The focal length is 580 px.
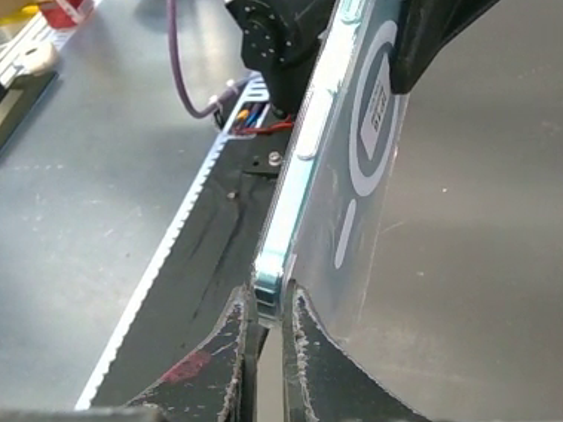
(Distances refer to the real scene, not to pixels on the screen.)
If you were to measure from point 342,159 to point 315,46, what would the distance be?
1.258 feet

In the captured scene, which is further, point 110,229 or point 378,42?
point 110,229

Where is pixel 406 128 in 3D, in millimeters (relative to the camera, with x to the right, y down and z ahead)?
(113, -75, 528)

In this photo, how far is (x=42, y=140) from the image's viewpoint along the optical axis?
0.692m

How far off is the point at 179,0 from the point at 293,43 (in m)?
0.413

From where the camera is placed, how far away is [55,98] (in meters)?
0.745

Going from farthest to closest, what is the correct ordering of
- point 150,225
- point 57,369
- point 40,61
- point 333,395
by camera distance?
point 40,61 → point 150,225 → point 57,369 → point 333,395

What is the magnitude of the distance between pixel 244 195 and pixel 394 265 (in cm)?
16.0

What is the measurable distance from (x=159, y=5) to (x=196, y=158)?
1.153ft

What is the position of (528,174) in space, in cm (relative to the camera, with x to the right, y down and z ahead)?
(19.3, -2.8, 45.2)

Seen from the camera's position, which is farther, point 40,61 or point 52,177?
point 40,61

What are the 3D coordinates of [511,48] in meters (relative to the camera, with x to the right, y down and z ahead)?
(0.220, -0.155, 0.553)

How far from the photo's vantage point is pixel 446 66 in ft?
1.854

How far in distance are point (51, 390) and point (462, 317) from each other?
319 mm

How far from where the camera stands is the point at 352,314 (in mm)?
207

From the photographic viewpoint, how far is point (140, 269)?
511 mm

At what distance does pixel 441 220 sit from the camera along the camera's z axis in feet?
1.477

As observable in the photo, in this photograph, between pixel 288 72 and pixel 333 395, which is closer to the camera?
pixel 333 395

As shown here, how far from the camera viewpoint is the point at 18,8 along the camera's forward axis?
239.2cm

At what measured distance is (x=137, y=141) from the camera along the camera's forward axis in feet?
2.081

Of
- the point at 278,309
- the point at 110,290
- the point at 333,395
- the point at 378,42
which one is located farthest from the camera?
the point at 110,290

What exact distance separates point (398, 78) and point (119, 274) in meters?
0.383

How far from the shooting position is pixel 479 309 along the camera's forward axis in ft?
1.289
